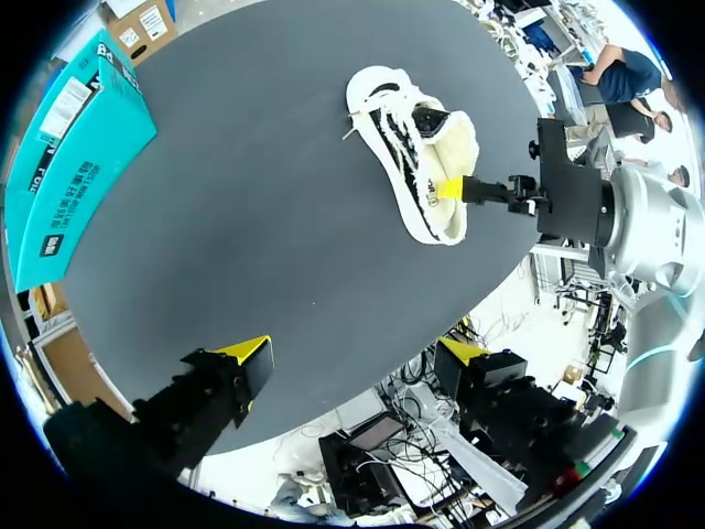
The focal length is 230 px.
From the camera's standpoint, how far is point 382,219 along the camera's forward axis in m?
0.300

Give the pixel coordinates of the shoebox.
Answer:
[72,165]

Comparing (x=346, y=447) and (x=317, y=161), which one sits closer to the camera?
(x=317, y=161)

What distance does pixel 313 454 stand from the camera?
1.208 metres

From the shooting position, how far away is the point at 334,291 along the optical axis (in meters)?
0.294

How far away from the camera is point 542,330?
174.0cm

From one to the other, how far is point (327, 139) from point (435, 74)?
0.823ft

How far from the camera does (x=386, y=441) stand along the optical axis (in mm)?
873

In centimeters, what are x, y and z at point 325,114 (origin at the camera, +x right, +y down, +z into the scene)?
(-3.9, -19.3, 26.3)

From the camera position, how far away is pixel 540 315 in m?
1.672

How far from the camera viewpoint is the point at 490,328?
4.772 feet

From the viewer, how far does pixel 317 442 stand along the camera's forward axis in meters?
1.197

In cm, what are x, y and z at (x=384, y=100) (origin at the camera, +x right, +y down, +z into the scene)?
(3.3, -17.3, 20.9)

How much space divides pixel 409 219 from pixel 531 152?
17.9cm

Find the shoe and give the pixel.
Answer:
[413,154]

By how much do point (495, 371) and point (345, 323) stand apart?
0.826ft

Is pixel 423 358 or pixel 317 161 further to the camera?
pixel 423 358

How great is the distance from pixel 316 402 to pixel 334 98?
44.4cm

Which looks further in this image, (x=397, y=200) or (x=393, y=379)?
(x=393, y=379)
